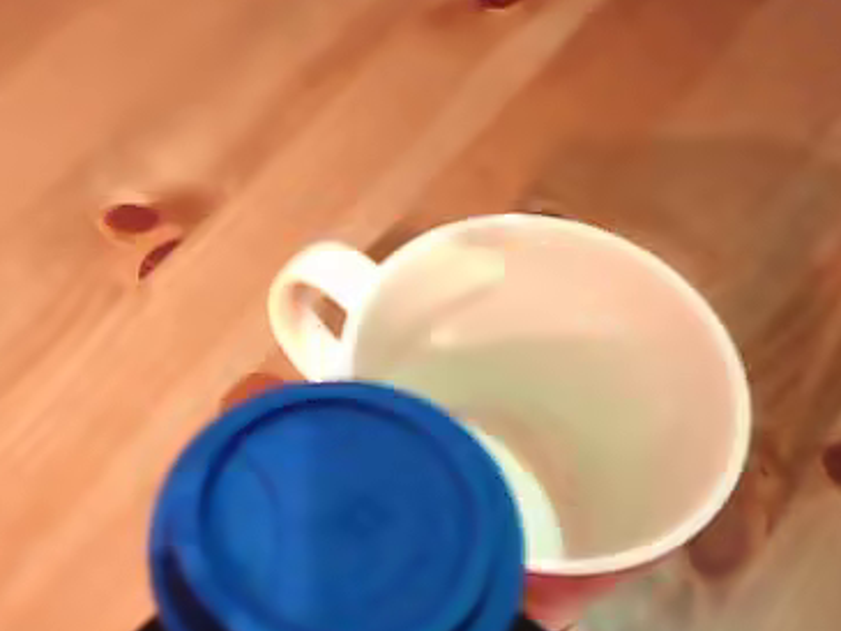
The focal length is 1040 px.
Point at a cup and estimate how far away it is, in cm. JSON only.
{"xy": [551, 332], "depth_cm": 24.6}
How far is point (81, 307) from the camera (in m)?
0.311
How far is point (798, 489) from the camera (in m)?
0.288
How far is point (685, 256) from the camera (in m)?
0.327
